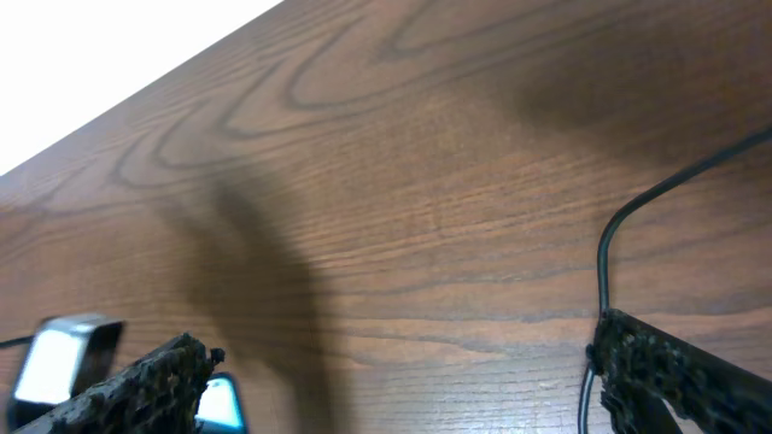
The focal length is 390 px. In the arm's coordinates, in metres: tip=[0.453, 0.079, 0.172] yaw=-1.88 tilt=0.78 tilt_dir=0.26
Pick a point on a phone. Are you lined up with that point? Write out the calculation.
Phone: pixel (68, 361)
Going straight down, the gripper lands at: (514, 320)
Offset right in the image ≈ -0.208 m
Offset up in the image ≈ -0.021 m
Image right, in the arm's axes = (cos(yaw), sin(yaw)) = (cos(-1.88), sin(-1.88)) = (-0.304, -0.953)
Image up, in the arm's axes = (-sin(yaw), cos(yaw)) = (0.953, -0.304)
Move = offset right * image right + offset up * image up = -0.208 * (-0.304, -0.953) + (-0.021) * (0.953, -0.304) = (0.043, 0.205) m
New position = tip + move = (0.453, 0.079) + (0.043, 0.205) = (0.496, 0.284) m
Distance to move = sqrt(0.043^2 + 0.205^2) = 0.209 m
Lined up (within 0.02 m)? 0.209 >= 0.02, so no
